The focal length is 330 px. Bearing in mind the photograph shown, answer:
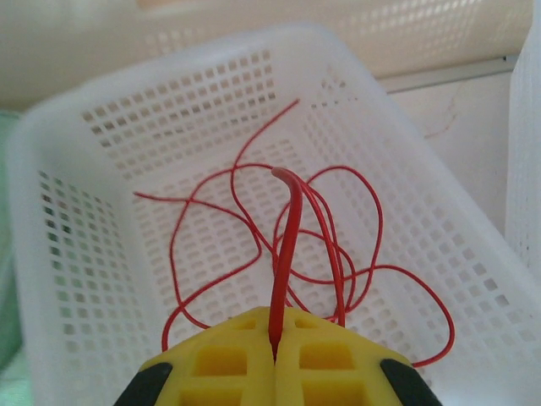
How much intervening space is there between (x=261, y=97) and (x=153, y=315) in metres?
0.215

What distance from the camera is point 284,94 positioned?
0.319 meters

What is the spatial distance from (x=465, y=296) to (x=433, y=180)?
0.080 meters

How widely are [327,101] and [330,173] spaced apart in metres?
0.066

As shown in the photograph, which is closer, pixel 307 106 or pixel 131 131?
pixel 131 131

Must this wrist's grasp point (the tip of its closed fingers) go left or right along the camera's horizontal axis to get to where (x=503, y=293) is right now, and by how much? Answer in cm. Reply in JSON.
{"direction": "right", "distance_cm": 13.6}

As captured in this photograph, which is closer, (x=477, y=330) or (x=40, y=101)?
(x=477, y=330)

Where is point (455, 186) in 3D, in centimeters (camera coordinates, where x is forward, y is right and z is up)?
(21.2, 11.8, 1.0)

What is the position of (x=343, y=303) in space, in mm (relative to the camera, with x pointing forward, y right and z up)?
(268, 59, -81)

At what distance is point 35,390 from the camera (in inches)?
6.37

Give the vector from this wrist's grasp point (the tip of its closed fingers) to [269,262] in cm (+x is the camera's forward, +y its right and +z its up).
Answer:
(19.6, -0.3, -1.7)

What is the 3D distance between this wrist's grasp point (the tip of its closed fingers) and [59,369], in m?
0.143

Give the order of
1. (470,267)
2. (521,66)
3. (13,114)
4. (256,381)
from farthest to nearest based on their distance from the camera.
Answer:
1. (521,66)
2. (13,114)
3. (470,267)
4. (256,381)

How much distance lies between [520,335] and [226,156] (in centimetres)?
26.7

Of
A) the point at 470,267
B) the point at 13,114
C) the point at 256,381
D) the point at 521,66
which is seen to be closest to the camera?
the point at 256,381

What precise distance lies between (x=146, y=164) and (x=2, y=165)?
10.8 cm

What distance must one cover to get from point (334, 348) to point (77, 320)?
18.0cm

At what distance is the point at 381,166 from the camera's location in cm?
25.6

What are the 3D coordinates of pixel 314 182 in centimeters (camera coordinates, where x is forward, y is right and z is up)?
(32.1, 4.1, 1.9)

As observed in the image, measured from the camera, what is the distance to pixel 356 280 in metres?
0.280

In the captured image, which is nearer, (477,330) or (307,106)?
(477,330)

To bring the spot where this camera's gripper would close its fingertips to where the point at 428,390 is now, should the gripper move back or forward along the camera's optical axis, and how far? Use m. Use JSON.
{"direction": "back", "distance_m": 0.038}

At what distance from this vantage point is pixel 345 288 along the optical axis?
0.912ft

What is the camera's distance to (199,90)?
290 mm

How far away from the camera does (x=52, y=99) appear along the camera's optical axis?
0.245 metres

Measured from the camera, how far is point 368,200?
28.0cm

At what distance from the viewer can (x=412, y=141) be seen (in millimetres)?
227
